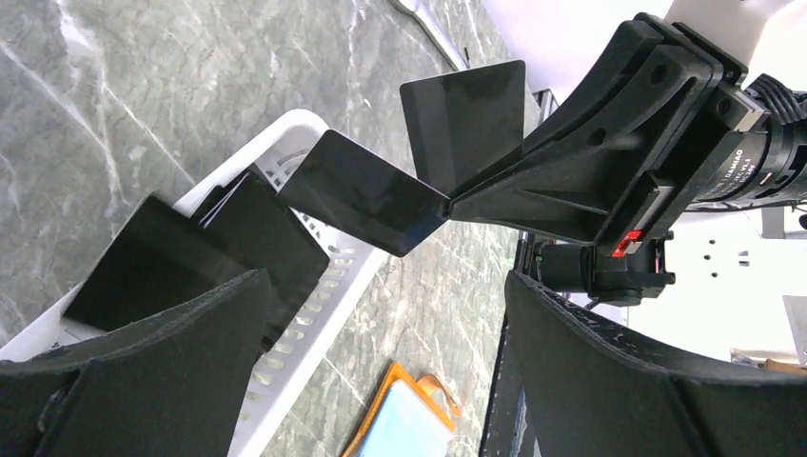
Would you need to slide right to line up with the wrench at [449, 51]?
yep
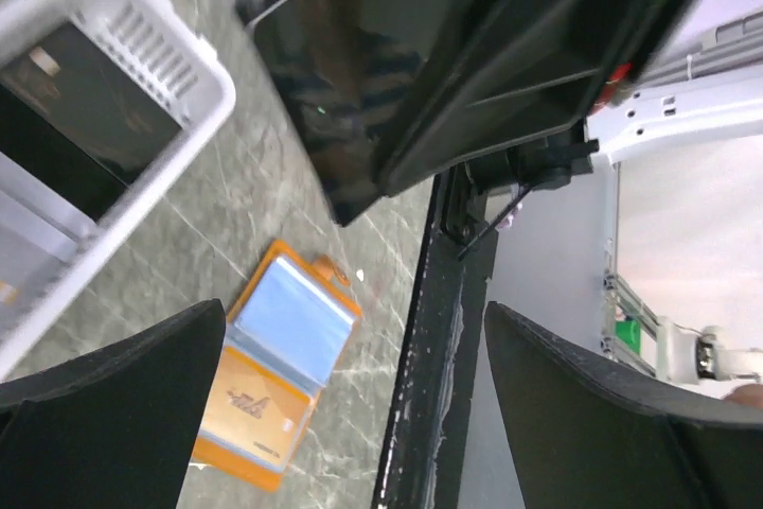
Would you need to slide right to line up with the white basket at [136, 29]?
nope
